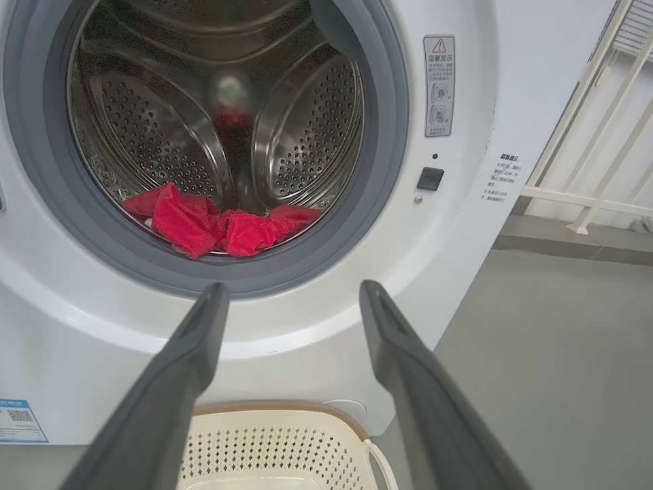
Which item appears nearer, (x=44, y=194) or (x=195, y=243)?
(x=44, y=194)

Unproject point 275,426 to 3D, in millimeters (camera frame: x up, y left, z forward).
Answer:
(-243, 67, 443)

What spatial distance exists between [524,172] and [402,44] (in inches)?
6.58

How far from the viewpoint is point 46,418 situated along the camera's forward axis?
0.375 metres

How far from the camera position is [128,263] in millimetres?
307

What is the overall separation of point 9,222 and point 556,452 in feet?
2.852

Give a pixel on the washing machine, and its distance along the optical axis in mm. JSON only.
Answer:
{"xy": [62, 354], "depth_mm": 326}

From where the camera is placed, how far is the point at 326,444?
0.462 metres

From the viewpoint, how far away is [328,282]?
0.372 m

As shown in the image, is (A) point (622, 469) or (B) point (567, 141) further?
(B) point (567, 141)

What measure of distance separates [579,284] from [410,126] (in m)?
1.201

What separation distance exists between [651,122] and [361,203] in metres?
1.684

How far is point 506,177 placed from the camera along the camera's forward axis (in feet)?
1.066

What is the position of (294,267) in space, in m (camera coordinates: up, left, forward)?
(-0.025, 0.034, 0.351)

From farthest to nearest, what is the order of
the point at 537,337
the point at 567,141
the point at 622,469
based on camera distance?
the point at 567,141 > the point at 537,337 > the point at 622,469

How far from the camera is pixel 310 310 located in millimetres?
385

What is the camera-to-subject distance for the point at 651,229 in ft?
5.517

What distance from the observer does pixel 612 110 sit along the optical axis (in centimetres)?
130.0
